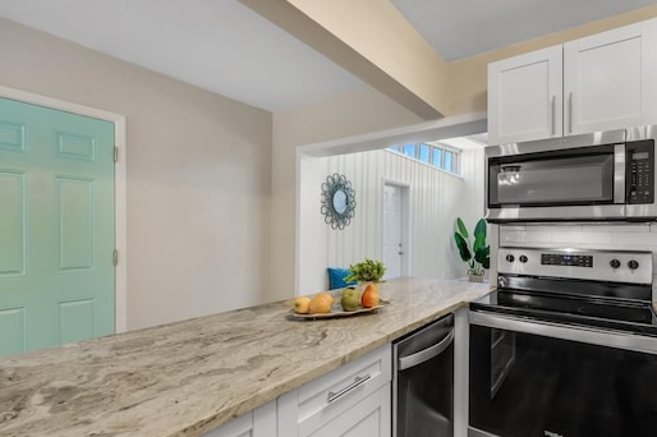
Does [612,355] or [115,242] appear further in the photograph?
[115,242]

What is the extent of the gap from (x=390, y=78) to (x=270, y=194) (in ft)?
7.15

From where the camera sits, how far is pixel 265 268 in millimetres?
3808

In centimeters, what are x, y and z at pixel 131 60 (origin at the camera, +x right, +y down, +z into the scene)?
(-141, -113, 281)

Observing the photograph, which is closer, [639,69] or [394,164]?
[639,69]

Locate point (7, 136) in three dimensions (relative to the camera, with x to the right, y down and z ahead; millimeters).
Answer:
(-1846, -470, 2278)

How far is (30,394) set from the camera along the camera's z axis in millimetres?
864

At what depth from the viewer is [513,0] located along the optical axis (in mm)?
1963

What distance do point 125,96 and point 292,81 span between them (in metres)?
1.23

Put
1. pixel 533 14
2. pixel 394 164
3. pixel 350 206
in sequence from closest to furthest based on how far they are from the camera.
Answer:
pixel 533 14, pixel 350 206, pixel 394 164

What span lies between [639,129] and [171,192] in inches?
120

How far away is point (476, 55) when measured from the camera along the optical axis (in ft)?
8.27

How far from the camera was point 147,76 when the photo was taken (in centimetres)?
293

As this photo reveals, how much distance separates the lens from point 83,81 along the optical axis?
8.55 feet

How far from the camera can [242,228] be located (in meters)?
3.59

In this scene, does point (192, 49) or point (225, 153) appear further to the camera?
point (225, 153)

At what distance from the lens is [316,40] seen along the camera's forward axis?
1.63 m

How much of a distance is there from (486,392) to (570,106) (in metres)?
1.52

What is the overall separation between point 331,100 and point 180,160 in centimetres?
141

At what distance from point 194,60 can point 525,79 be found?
7.30 feet

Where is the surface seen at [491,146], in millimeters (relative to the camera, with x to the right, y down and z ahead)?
(943, -414, 2084)

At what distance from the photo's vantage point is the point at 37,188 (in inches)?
93.1

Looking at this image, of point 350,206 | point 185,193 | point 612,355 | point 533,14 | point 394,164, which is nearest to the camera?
point 612,355
